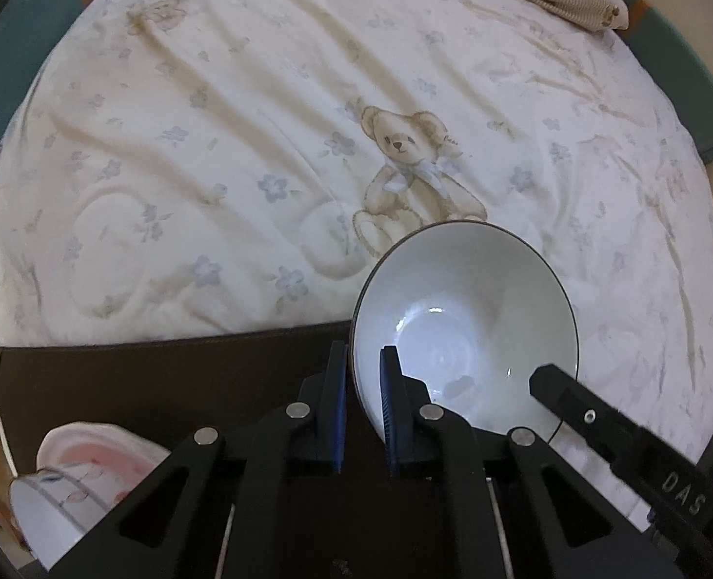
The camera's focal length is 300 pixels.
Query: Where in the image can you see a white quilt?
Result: x=263, y=135
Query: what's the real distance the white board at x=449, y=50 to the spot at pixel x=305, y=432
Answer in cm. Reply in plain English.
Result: This photo doesn't show any white board.
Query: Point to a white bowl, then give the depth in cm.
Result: x=464, y=325, 15.3 centimetres
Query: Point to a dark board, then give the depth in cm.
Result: x=165, y=379, 16.8 centimetres
